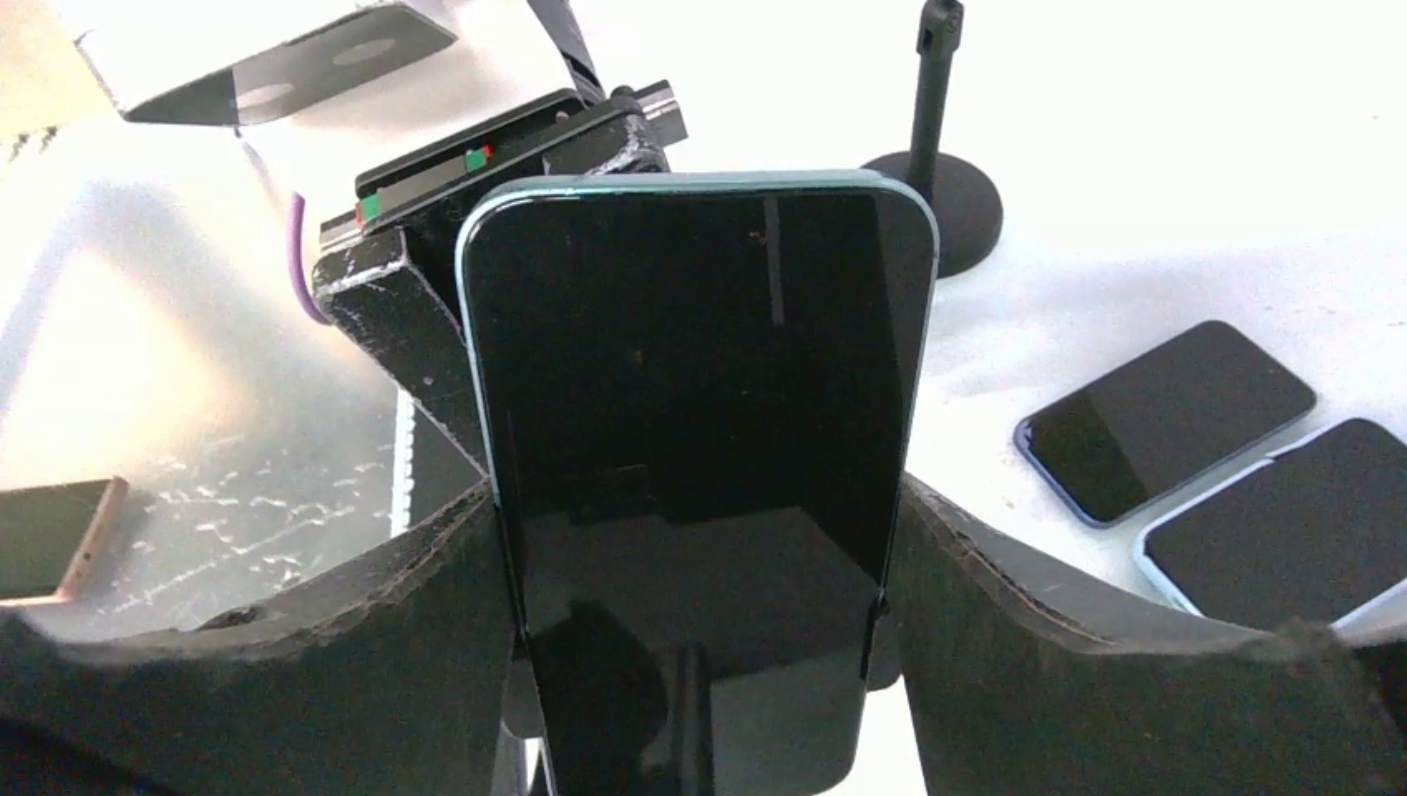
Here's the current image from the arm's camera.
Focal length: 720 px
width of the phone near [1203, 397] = 7.3 cm
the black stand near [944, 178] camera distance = 48.7 cm
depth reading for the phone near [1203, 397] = 38.4 cm
